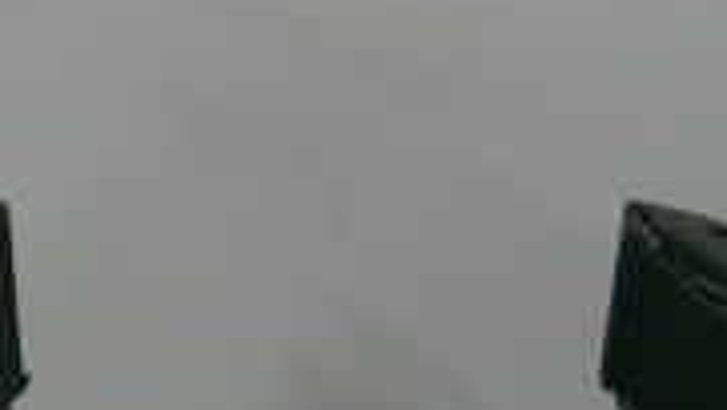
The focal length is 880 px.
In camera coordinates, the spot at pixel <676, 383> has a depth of 0.09 m.
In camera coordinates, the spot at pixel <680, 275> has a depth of 0.09 m.
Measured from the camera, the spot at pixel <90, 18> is 0.19 m away.
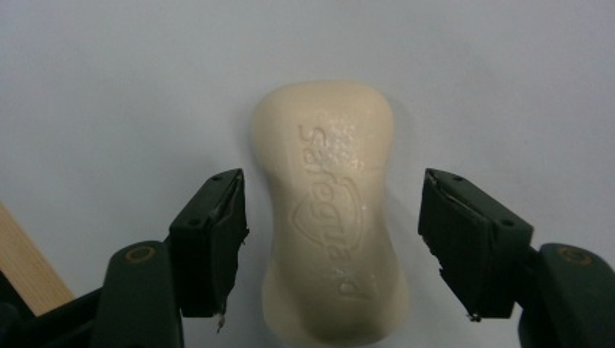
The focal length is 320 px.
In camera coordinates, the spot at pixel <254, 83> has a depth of 0.13 m.
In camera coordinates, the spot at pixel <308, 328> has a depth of 0.10 m.
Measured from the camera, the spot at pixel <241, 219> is 0.09 m away.
